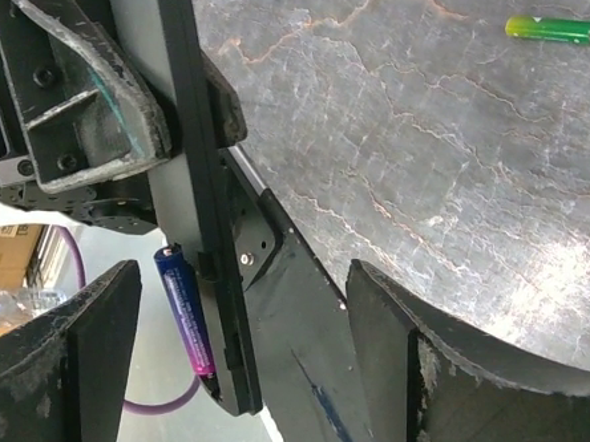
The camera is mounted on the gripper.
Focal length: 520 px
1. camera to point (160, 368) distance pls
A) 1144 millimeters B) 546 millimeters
B
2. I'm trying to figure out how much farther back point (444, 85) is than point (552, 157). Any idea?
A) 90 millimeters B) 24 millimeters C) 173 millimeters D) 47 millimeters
D
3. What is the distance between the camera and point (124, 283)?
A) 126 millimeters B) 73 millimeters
A
